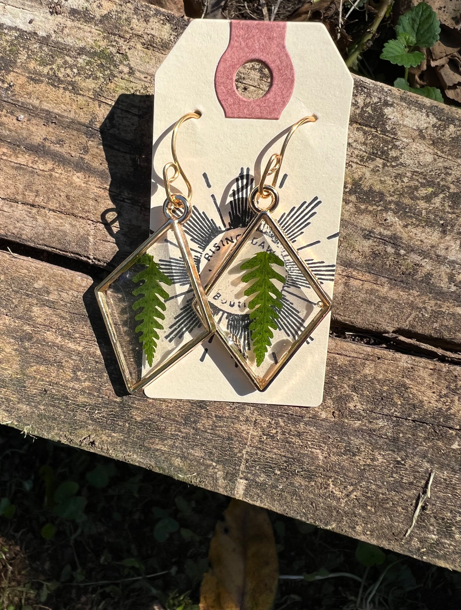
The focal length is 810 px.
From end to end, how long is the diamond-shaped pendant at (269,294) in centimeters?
5 cm
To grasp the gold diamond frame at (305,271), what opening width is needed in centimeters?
3 cm
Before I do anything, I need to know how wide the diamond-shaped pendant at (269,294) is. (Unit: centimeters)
3 cm
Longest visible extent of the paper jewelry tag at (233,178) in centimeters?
9 cm
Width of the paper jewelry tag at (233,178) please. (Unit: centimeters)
5 cm
